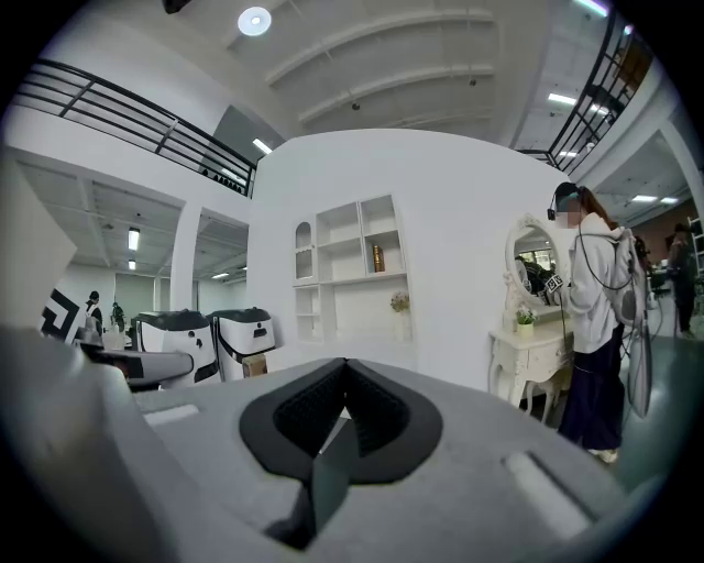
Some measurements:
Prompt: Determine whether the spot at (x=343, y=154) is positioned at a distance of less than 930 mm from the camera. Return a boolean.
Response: False

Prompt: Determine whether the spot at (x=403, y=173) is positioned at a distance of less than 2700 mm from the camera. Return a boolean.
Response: True

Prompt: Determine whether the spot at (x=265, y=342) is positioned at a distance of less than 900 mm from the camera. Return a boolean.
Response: False

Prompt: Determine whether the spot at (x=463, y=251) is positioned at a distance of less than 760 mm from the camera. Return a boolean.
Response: False

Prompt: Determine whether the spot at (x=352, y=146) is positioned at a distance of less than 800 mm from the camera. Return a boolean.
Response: False

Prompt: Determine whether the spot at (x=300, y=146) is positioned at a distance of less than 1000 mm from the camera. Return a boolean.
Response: False

